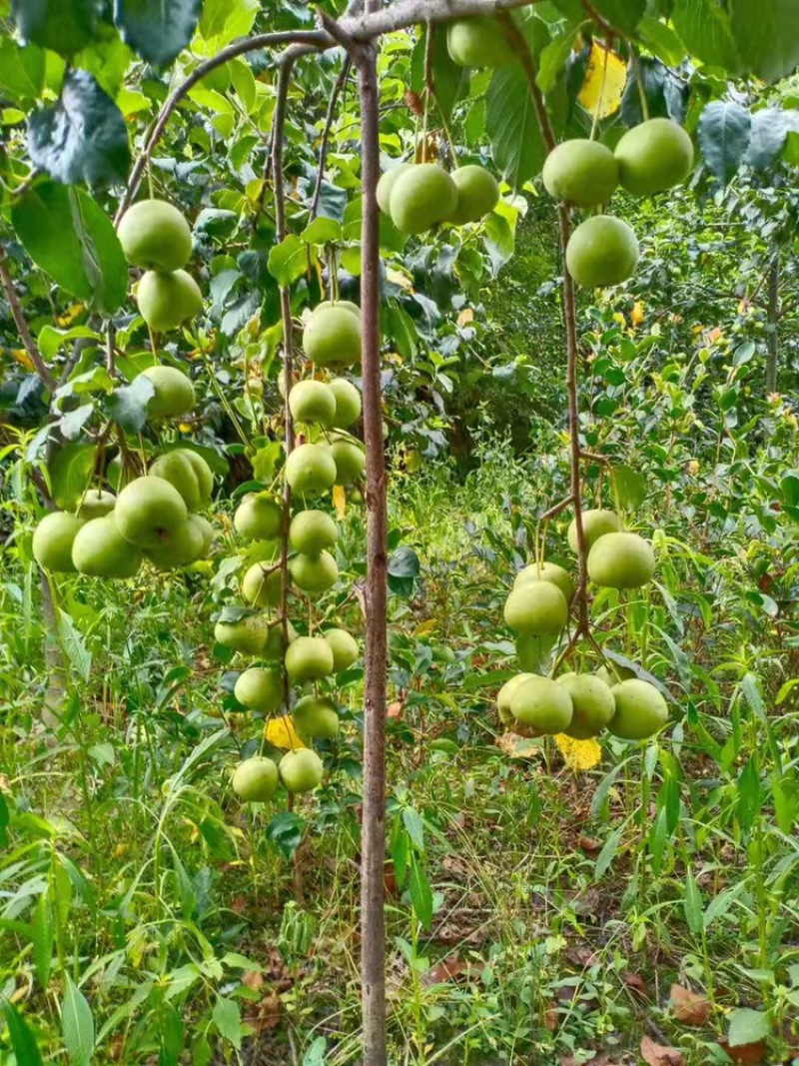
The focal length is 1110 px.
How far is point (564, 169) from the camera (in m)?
0.83
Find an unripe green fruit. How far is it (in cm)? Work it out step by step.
Location: (580, 173)
Endpoints: (543, 170), (618, 176)
Apparent size = √((618 − 543)² + (176 − 170)²) = 75 px
True size ≈ 5.6 cm
Depth = focal length × true size ÷ apparent size = 1110 × 5.6 ÷ 75 = 82.9 cm
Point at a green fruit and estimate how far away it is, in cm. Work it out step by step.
Location: (654, 157)
Endpoints: (621, 182), (685, 132)
Apparent size = √((685 − 621)² + (182 − 132)²) = 81 px
True size ≈ 6.0 cm
Depth = focal length × true size ÷ apparent size = 1110 × 6.0 ÷ 81 = 82.2 cm
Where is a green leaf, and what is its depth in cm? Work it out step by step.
Location: (74, 243)
Endpoints: (30, 189), (122, 303)
Apparent size = √((122 − 30)² + (303 − 189)²) = 146 px
True size ≈ 10.9 cm
Depth = focal length × true size ÷ apparent size = 1110 × 10.9 ÷ 146 = 82.9 cm
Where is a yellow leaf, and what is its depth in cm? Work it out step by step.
Location: (603, 82)
Endpoints: (600, 117), (606, 48)
Apparent size = √((606 − 600)² + (117 − 48)²) = 69 px
True size ≈ 5.8 cm
Depth = focal length × true size ÷ apparent size = 1110 × 5.8 ÷ 69 = 93.3 cm
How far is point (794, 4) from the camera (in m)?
0.71
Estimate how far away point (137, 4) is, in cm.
68.6
